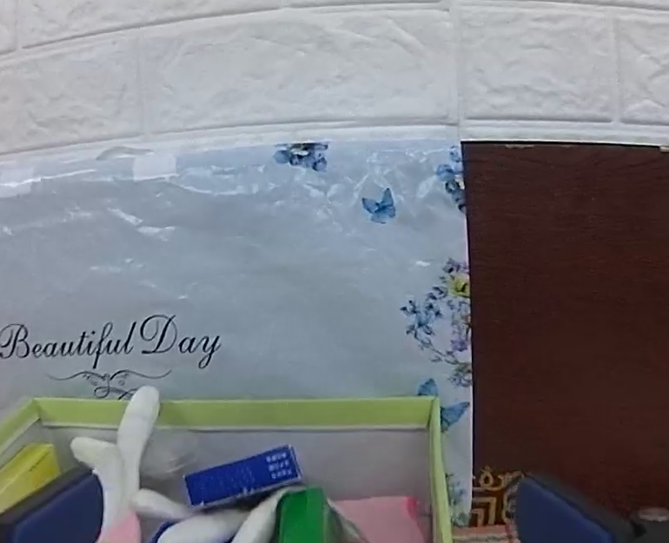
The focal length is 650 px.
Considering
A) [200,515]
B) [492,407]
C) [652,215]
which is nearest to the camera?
[200,515]

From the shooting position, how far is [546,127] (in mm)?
374

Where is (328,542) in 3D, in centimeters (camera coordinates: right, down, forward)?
(-0.2, 12.1, 27.1)

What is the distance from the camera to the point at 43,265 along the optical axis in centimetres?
40.3

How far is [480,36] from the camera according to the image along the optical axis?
368 millimetres

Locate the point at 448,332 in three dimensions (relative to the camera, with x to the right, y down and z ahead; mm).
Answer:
(68, 35, 378)

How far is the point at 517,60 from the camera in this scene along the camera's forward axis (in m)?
0.367

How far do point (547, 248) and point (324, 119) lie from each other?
0.154 m

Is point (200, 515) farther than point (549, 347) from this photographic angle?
No

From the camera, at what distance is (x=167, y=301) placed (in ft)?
1.298

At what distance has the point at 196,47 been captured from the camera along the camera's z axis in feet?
1.280

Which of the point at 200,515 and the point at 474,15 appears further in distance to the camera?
the point at 474,15

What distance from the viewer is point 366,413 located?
38.2cm

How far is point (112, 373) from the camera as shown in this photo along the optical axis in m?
0.412

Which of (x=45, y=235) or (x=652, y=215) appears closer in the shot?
(x=652, y=215)

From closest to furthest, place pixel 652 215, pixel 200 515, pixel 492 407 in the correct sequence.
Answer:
pixel 200 515, pixel 652 215, pixel 492 407

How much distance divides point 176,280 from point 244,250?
48mm

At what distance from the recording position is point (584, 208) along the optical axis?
357 millimetres

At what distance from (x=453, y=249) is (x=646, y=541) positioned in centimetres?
29.8

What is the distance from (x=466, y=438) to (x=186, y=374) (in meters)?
0.182

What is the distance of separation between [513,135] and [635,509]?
0.845 feet

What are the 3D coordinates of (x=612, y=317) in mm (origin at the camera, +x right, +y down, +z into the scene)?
(168, 26, 364)

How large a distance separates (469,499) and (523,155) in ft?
0.714
